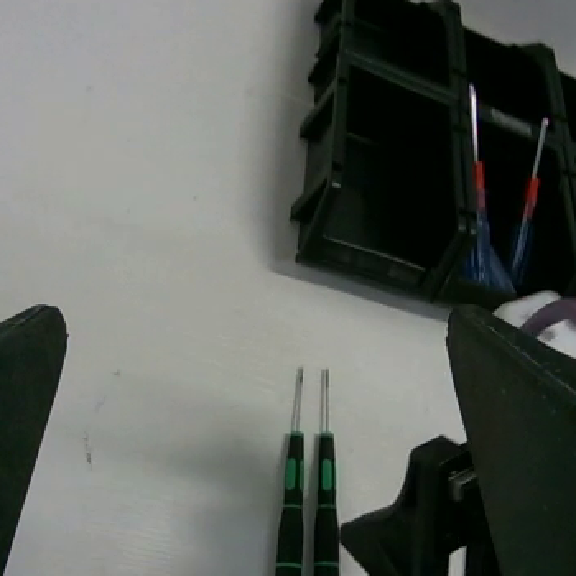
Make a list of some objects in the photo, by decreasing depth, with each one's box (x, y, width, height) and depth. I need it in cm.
black plastic storage bin: [462, 28, 104, 110]; 67.3 cm
red blue screwdriver: [510, 118, 38, 170]; 57.9 cm
black plastic storage bin: [291, 61, 180, 235]; 57.6 cm

